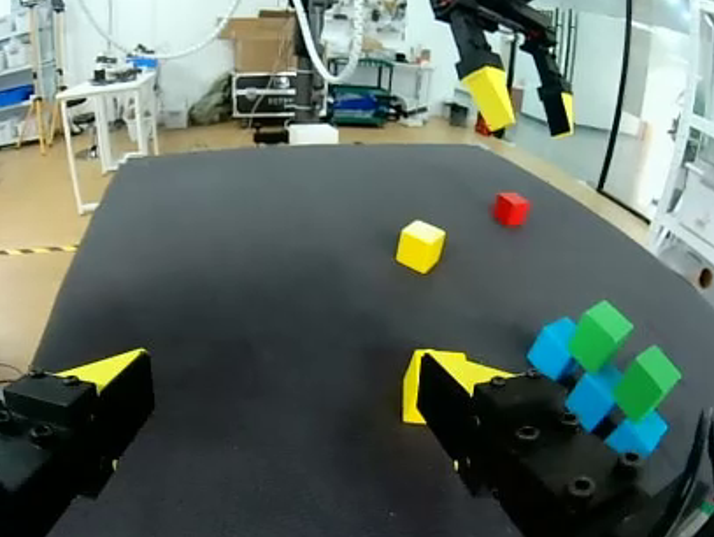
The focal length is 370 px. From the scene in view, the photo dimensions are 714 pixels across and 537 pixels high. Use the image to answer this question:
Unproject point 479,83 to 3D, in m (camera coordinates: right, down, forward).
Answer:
(0.082, -0.113, 0.206)

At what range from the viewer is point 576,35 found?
2.880 metres

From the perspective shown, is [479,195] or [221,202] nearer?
[221,202]

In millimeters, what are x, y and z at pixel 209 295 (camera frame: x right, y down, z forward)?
(-107, 22, 258)

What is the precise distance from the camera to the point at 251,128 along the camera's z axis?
338.5cm

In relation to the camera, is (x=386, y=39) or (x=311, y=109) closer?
(x=311, y=109)

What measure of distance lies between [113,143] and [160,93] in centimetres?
94.1

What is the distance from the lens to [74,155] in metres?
2.529

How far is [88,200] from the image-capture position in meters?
1.901

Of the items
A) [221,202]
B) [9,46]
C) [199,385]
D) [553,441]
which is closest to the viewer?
[553,441]

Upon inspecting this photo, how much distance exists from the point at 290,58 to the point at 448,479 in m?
3.838

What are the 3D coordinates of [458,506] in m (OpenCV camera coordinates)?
(0.055, 0.118, 0.152)

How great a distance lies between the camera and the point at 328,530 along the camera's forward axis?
0.137 meters

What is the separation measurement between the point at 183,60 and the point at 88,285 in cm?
401.6

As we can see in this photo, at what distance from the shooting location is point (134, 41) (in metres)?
2.863

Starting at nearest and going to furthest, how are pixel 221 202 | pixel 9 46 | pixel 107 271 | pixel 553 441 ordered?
pixel 553 441 → pixel 107 271 → pixel 221 202 → pixel 9 46

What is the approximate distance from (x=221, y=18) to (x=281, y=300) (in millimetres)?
4156

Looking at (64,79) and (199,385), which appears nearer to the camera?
(199,385)

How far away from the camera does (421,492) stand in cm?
15.9

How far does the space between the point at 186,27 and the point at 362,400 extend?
4.230 m

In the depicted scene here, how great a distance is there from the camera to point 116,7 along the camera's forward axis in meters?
2.573

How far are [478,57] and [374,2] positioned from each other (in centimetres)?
468.2

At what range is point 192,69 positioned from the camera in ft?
10.752
